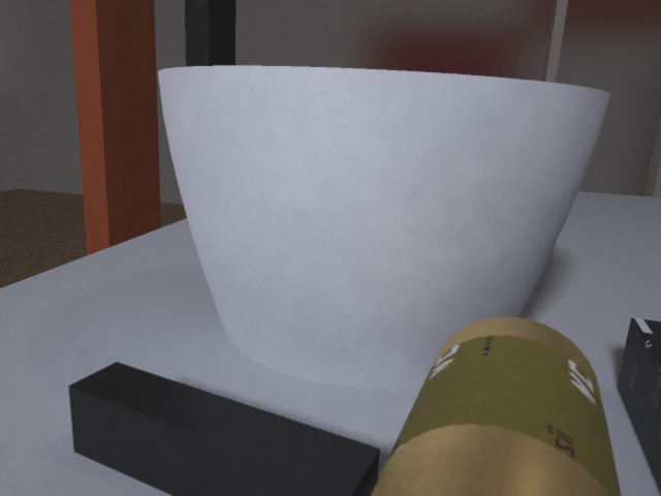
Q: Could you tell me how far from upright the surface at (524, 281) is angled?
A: 16°
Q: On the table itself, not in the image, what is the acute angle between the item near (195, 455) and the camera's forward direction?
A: 65°
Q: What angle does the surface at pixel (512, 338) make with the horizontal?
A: 3°
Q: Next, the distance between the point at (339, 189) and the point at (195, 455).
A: 0.08 m
